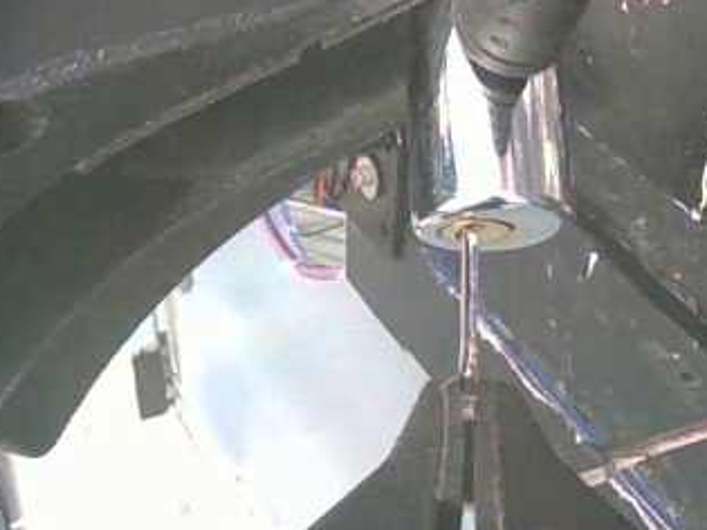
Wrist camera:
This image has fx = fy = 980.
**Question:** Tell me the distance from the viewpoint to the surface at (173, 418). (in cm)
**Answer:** 107.0 centimetres

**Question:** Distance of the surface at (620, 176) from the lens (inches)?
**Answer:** 11.4 inches

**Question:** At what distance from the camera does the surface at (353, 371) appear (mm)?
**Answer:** 522 millimetres

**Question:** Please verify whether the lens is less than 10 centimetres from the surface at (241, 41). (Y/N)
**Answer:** N

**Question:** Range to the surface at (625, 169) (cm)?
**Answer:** 28.6 centimetres

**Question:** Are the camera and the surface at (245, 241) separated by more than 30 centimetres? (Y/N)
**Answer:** Y

